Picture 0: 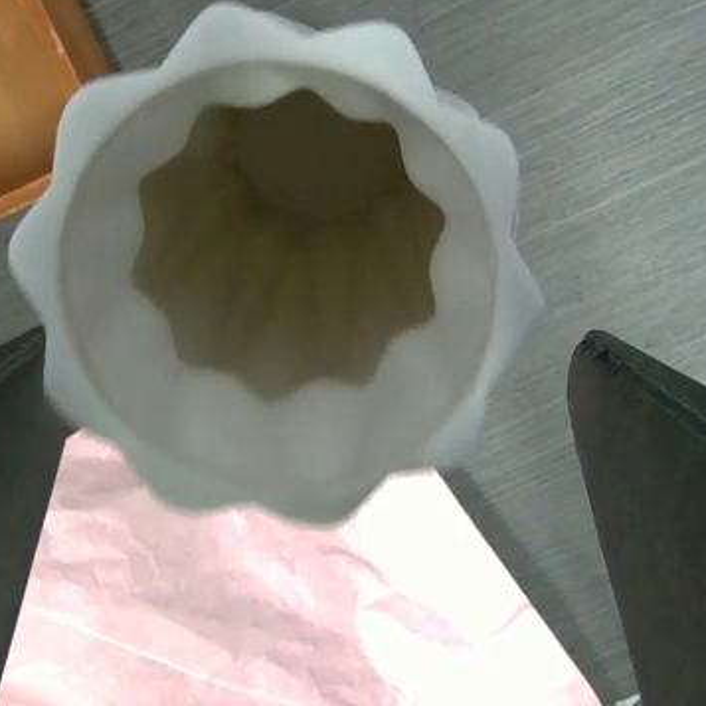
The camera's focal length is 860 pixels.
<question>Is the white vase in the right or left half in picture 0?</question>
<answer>Left.</answer>
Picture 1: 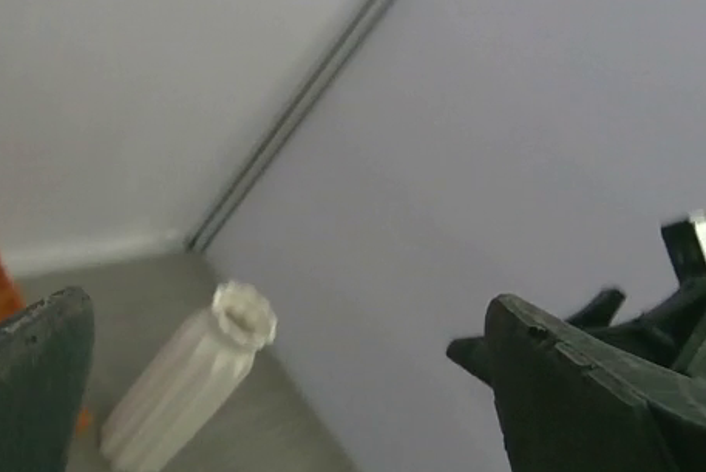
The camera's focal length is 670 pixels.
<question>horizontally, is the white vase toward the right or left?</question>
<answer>Left.</answer>
